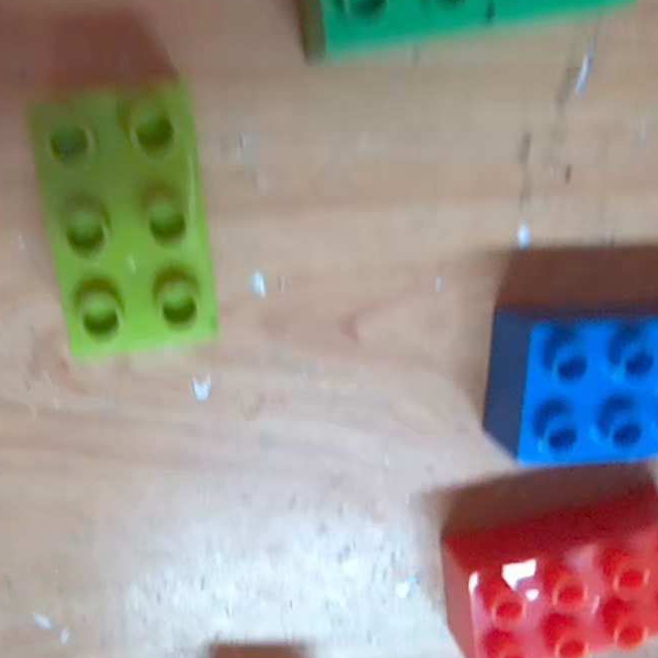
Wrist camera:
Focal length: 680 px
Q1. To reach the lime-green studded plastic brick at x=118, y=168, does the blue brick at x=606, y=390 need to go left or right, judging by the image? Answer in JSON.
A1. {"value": "left"}

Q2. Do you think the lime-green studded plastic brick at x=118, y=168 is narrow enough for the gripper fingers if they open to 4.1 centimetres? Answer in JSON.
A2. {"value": true}

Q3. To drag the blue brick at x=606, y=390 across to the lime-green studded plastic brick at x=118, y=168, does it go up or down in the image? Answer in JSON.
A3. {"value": "up"}

